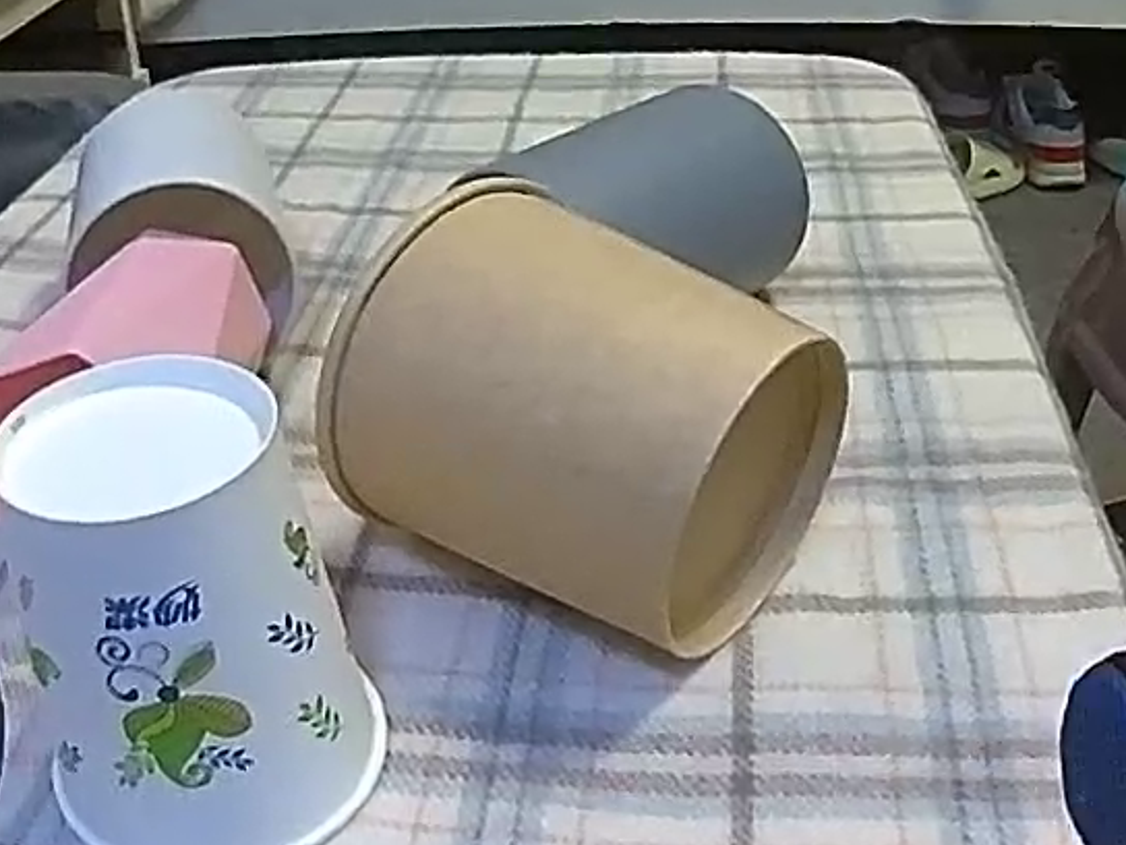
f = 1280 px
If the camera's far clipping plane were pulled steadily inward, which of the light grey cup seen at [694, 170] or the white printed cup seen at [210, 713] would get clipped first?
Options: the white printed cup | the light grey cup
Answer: the light grey cup
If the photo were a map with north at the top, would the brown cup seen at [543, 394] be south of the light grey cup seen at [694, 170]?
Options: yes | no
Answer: yes
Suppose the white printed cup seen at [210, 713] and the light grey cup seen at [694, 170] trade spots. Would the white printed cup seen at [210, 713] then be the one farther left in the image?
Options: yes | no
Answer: no
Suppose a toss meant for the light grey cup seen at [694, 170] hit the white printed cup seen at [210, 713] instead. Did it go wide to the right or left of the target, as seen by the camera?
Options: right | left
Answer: left
